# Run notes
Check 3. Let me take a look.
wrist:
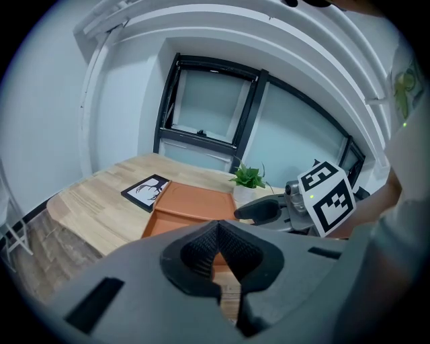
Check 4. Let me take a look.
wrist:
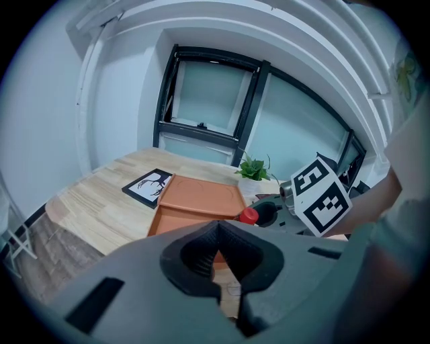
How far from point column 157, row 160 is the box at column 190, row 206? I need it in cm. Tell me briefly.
I get 45.8 cm.

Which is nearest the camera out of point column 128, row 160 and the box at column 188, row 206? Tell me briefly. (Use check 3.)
The box at column 188, row 206, it seems.

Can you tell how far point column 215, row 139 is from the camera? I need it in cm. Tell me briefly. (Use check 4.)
Around 100.1 cm.

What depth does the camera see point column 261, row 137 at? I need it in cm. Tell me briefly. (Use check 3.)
Around 104.0 cm.

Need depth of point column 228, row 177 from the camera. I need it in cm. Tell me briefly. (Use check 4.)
Roughly 60.2 cm from the viewpoint.

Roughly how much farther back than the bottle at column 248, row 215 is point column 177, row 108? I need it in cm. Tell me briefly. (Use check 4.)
85.9 cm behind.

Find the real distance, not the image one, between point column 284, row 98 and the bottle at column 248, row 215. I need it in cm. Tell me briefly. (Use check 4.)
Best guess: 129.5 cm.

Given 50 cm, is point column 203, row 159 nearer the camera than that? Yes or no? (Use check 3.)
No

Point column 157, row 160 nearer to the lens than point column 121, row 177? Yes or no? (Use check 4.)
No

